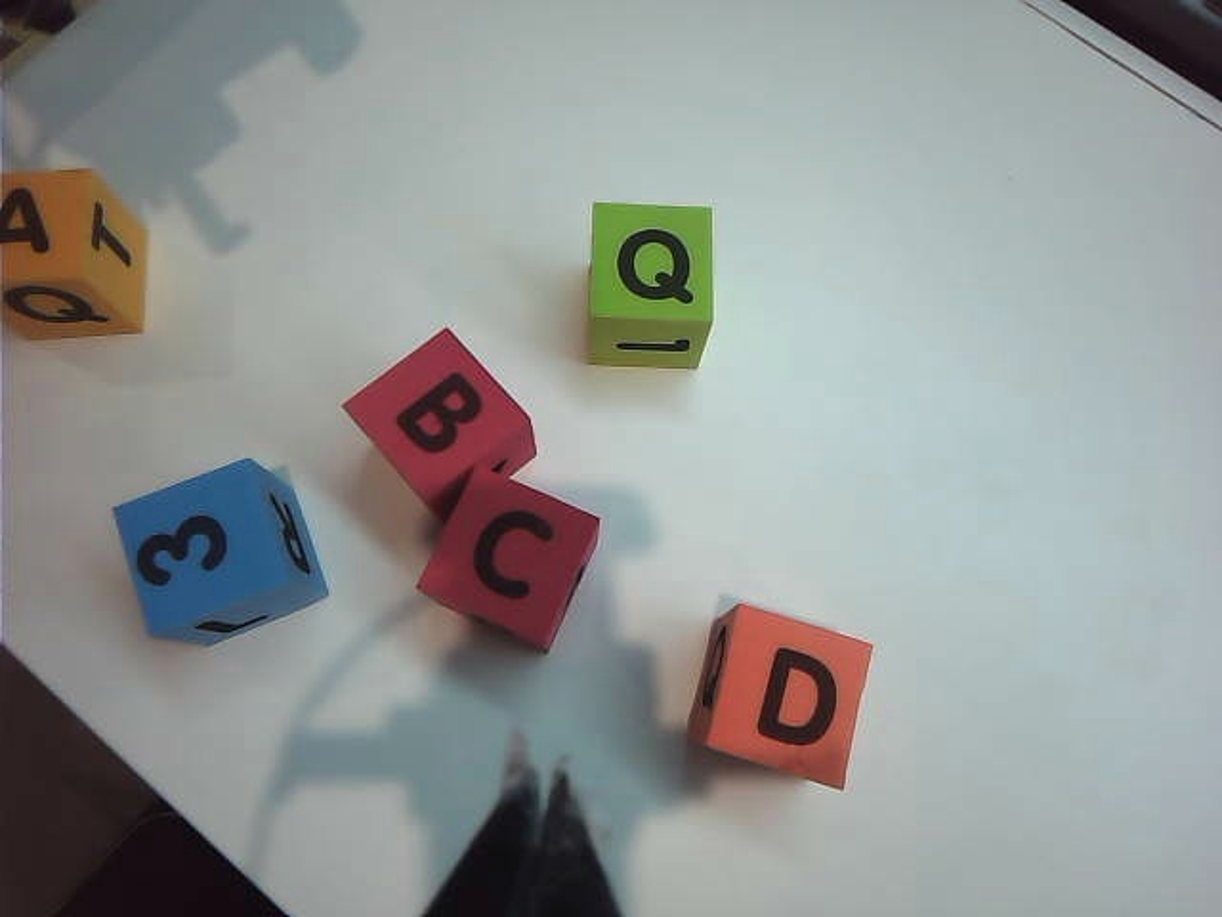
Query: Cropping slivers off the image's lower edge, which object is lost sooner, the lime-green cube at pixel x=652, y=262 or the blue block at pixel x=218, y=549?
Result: the blue block
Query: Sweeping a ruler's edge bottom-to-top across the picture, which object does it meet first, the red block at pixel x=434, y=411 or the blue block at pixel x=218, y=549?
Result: the blue block
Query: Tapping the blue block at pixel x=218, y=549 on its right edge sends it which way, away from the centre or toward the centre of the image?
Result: away from the centre
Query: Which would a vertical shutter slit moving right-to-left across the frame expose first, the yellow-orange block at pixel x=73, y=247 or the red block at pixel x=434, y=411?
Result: the red block
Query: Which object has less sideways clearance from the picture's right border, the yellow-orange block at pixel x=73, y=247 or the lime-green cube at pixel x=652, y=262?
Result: the lime-green cube
